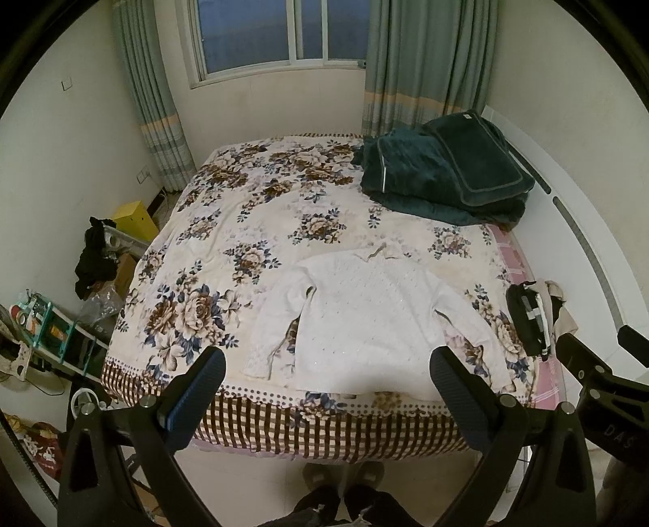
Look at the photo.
<question>Can you tell how far the yellow box located at (x=136, y=219) is from the camera?</question>
<answer>~1226 millimeters</answer>
<question>How far apart are the point at (x=193, y=135) and the bed located at (x=227, y=243) in real space, point to point?</question>
<answer>~1301 millimeters</answer>
<question>From where this photo was taken, how far away is the bed located at (x=227, y=243)?</question>
<answer>~827 millimeters</answer>
